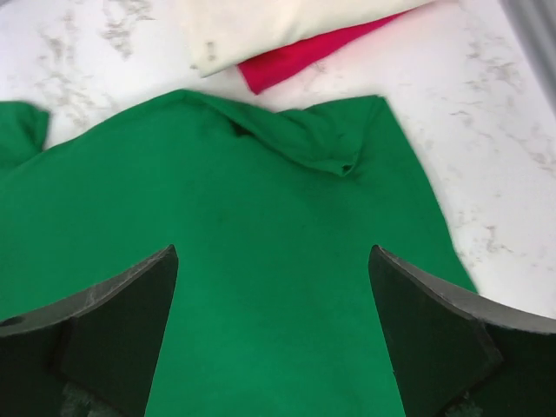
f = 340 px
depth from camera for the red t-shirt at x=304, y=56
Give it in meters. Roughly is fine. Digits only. 0.32
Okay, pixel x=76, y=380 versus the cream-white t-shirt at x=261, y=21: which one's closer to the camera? pixel x=76, y=380
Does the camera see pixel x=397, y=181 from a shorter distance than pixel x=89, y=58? Yes.
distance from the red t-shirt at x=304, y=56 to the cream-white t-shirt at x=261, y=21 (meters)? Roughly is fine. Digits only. 0.05
